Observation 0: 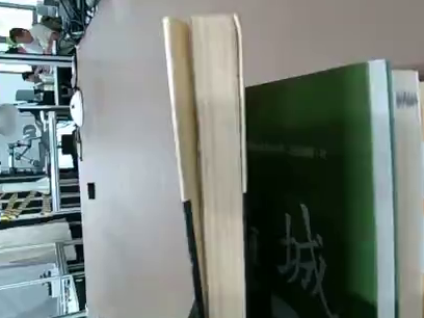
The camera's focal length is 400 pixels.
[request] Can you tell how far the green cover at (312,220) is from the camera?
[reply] roughly 17.5 centimetres
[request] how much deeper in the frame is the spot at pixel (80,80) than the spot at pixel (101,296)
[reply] roughly 32.0 centimetres
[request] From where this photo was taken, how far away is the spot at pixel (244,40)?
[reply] roughly 32.4 centimetres
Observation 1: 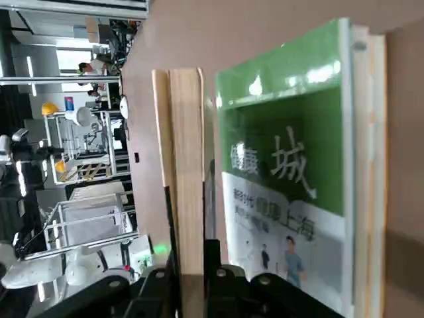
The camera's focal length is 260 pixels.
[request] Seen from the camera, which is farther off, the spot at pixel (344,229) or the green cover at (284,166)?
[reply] the green cover at (284,166)
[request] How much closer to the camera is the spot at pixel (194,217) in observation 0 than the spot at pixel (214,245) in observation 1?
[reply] 3.1 centimetres
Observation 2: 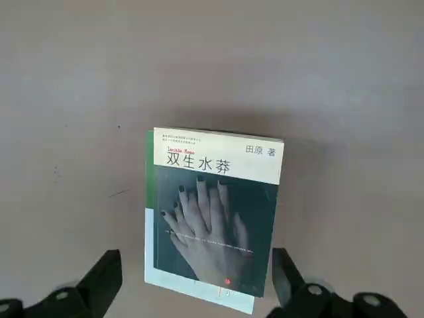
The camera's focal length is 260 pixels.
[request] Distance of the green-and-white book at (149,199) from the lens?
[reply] roughly 36.9 centimetres
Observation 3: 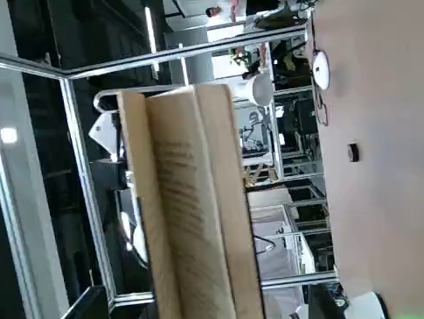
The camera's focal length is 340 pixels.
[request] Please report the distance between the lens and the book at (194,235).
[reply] roughly 18.5 centimetres
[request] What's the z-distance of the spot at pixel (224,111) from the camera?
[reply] roughly 17.1 centimetres
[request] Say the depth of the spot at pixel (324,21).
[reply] roughly 115.8 centimetres
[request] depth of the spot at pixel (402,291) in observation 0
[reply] roughly 14.4 centimetres
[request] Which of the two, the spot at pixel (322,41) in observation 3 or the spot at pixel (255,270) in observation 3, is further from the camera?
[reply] the spot at pixel (322,41) in observation 3
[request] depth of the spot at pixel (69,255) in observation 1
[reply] roughly 117.5 centimetres
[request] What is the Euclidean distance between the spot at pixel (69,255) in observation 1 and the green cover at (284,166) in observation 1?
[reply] roughly 128.5 centimetres
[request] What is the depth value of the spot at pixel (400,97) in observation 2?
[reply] roughly 30.2 centimetres
